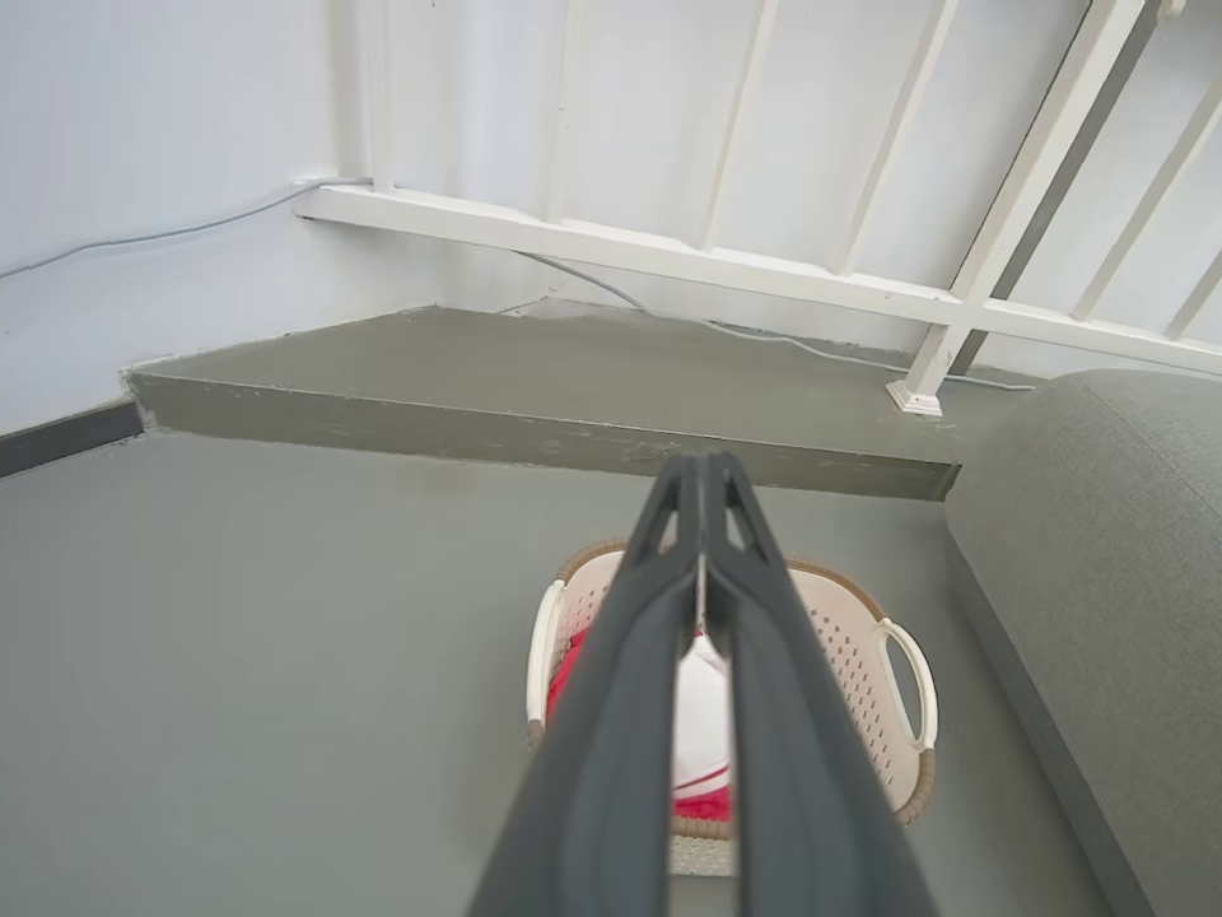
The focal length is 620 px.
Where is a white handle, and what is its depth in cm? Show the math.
Location: (892, 632)
Opposite edges: (893, 622), (930, 747)
Apparent size = √((930 − 893)² + (747 − 622)²) = 130 px
Physical size ≈ 9.7 cm
Distance from the camera = focal length × physical size / apparent size = 620 × 9.7 / 130 = 46.3 cm
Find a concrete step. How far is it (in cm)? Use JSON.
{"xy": [570, 386], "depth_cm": 77.9}
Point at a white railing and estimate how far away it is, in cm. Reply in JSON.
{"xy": [961, 310], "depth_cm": 84.3}
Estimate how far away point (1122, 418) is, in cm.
52.1
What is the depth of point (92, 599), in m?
0.495
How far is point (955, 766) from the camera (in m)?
0.551
